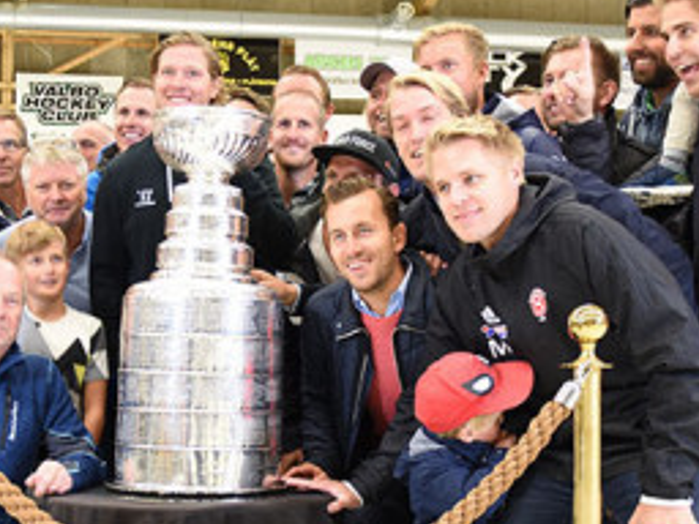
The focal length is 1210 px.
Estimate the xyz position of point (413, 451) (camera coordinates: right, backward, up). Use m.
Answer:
(0.16, -3.05, -0.47)

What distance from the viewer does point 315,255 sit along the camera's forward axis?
3999 millimetres

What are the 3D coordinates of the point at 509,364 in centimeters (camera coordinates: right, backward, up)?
(37, -288, -24)

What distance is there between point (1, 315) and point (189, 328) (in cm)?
54

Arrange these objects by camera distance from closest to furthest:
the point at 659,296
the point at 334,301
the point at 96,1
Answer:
the point at 659,296 < the point at 334,301 < the point at 96,1

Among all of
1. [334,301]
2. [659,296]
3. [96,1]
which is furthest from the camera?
[96,1]

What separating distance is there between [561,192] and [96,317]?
1.55 metres

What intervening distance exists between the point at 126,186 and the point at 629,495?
171cm

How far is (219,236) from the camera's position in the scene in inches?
121

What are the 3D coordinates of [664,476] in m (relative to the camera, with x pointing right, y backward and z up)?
(0.66, -2.65, -0.45)

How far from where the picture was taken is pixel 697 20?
3.23 m

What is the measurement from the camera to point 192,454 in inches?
114

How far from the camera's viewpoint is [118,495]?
9.55ft

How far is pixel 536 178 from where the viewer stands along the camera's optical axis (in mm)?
3135

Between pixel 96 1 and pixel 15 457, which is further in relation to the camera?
pixel 96 1

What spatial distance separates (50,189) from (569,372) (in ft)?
6.36

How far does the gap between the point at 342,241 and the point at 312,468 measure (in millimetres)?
606

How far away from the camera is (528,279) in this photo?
2904 millimetres

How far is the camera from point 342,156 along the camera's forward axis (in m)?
3.88

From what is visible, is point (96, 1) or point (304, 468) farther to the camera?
point (96, 1)

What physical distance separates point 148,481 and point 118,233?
3.31ft

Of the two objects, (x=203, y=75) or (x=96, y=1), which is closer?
(x=203, y=75)

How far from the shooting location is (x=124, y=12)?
526 inches
